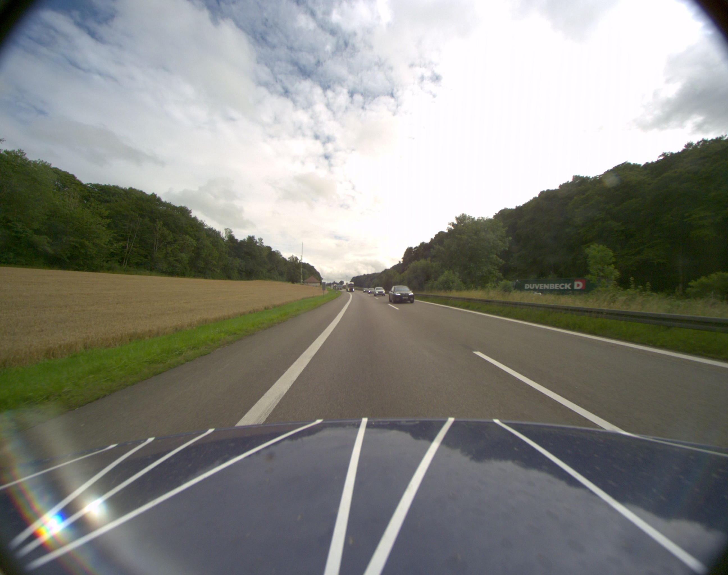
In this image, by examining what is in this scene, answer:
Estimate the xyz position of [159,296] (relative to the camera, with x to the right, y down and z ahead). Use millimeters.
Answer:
(-20965, 675, 26039)

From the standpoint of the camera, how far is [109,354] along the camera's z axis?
941 centimetres

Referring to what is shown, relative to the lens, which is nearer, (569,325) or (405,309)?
(569,325)

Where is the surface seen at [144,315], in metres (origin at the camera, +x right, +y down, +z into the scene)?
(-14.03, 1.57, 16.23)

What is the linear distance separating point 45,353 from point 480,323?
1541 cm

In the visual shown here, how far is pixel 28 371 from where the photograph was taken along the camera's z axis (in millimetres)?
7571

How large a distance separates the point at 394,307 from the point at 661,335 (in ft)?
47.7

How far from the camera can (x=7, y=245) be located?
43.8 metres

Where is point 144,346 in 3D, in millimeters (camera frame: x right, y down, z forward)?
(-8826, 2251, 10228)

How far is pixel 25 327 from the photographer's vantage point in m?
10.7

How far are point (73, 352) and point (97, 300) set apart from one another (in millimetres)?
15464

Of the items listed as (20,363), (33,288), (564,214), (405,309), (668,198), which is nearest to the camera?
(20,363)

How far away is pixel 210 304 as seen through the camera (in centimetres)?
2500

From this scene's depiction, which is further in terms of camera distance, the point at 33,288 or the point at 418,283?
the point at 418,283

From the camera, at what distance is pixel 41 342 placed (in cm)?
903

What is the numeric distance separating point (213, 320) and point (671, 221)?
252ft

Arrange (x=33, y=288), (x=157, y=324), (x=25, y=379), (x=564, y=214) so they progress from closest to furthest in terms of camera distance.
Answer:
1. (x=25, y=379)
2. (x=157, y=324)
3. (x=33, y=288)
4. (x=564, y=214)

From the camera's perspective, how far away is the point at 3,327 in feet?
34.2

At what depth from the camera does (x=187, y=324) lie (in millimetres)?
14867

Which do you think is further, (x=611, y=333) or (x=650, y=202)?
(x=650, y=202)

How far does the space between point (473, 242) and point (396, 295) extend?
1562 cm

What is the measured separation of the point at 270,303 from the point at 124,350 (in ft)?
69.2

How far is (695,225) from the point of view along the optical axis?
4464 cm
